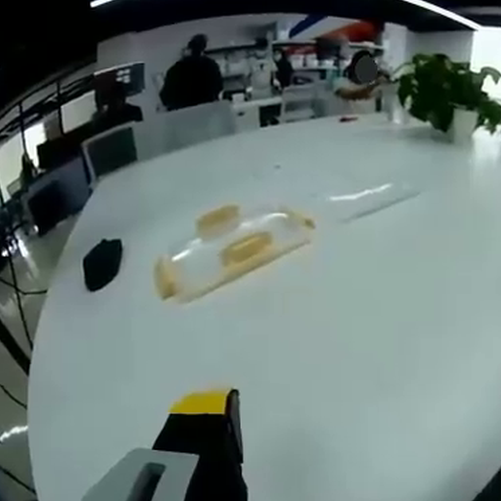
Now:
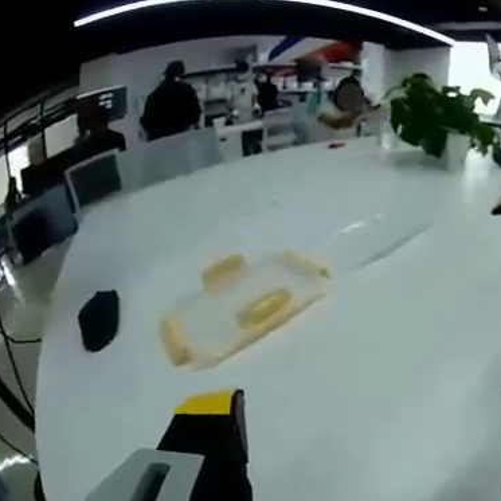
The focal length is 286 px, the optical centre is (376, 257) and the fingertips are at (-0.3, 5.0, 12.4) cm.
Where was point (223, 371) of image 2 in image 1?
[206, 304]
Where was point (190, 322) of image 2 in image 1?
[180, 261]
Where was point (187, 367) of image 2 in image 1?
[173, 299]
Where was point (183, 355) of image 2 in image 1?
[170, 289]
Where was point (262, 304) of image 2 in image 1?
[243, 243]
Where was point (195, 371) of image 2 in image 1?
[180, 303]
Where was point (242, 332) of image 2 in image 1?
[225, 269]
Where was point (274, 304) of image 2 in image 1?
[255, 244]
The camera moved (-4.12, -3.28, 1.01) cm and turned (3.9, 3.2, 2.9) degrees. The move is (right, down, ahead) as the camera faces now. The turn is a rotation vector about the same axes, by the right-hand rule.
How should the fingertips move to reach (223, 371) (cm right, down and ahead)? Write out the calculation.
Match in image 1: (206, 304)
Lens distortion: too large to triangulate
Depth ~ 21.2 cm
Right of the camera ~ -13.6 cm
Down from the camera ~ 10.1 cm
From the fingertips = (right, down, depth) - fingertips = (-13.6, 10.1, 21.2) - (-0.3, 5.0, 12.4) = (-13.3, 5.1, 8.8) cm
Would the fingertips close on that exact spot? no
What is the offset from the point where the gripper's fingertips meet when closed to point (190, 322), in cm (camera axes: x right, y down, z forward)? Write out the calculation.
Match in image 1: (180, 261)
Lens distortion: too large to triangulate
Depth ~ 25.6 cm
Right of the camera ~ -20.2 cm
Down from the camera ~ 7.0 cm
From the fingertips = (right, down, depth) - fingertips = (-20.2, 7.0, 25.6) - (-0.3, 5.0, 12.4) = (-19.9, 2.0, 13.2) cm
Would the fingertips close on that exact spot? no
